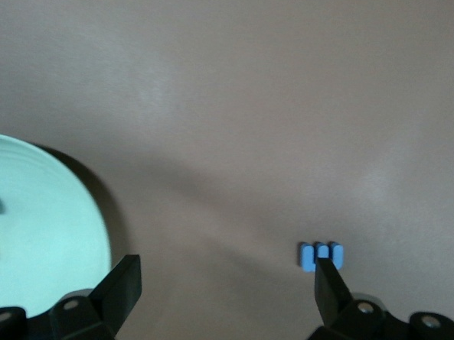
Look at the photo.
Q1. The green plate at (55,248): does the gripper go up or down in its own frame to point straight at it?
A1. Down

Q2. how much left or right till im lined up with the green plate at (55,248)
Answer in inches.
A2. Left 6.0 inches

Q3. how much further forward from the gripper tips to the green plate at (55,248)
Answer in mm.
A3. 82 millimetres

